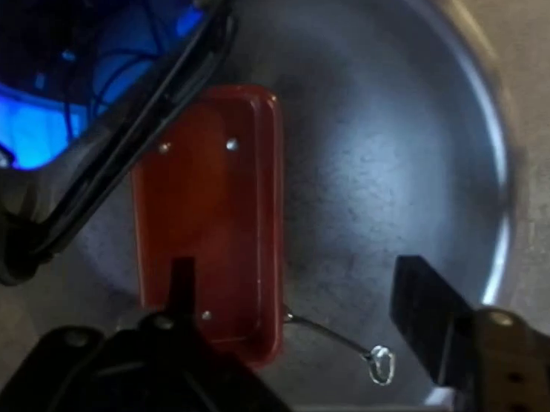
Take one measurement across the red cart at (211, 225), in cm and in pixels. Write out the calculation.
Actual span ≈ 5.4 cm
Edges: (135, 227), (281, 225)
Span in pixels = sqrt((281 - 135)^2 + (227 - 225)^2) = 146 px
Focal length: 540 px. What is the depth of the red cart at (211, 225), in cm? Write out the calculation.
Distance = focal length * actual span / span in pixels = 540 * 5.4 / 146 = 20.0 cm
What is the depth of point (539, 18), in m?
0.23
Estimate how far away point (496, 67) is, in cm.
15.0
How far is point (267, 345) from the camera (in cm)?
21.3
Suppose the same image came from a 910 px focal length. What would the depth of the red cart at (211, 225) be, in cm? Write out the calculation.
Distance = focal length * actual span / span in pixels = 910 * 5.4 / 146 = 33.7 cm
